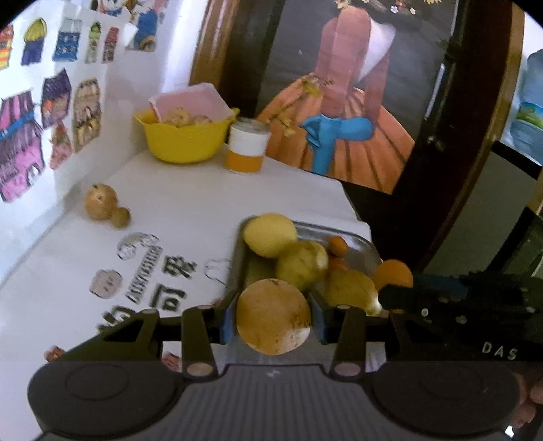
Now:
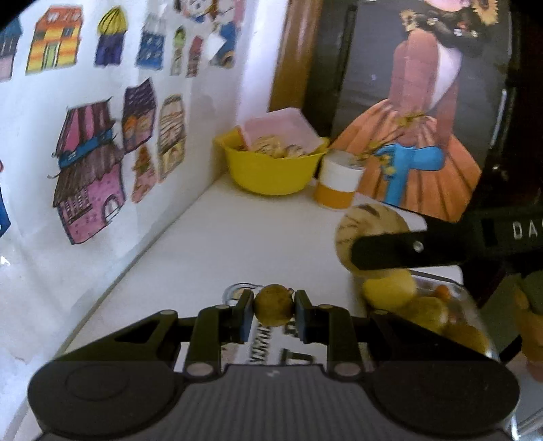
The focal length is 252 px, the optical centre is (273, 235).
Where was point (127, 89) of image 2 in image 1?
[45, 79]
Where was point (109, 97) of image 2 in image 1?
[31, 87]
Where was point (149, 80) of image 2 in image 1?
[65, 70]
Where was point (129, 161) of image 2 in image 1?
[47, 135]
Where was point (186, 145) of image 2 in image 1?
[101, 121]
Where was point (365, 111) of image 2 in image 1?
[290, 85]
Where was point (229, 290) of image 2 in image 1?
[124, 239]
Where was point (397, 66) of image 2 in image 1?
[324, 42]
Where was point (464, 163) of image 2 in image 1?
[395, 133]
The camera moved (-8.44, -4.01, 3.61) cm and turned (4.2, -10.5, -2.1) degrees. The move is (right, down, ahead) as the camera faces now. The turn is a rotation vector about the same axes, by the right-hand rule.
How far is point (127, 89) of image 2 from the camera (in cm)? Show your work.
Same point in image 1: (45, 79)
Lens distortion: too large to triangulate
Depth by eye ≈ 15.9 cm
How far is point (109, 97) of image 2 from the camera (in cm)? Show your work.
Same point in image 1: (31, 87)
Lens distortion: too large to triangulate
Depth by eye ≈ 14.4 cm
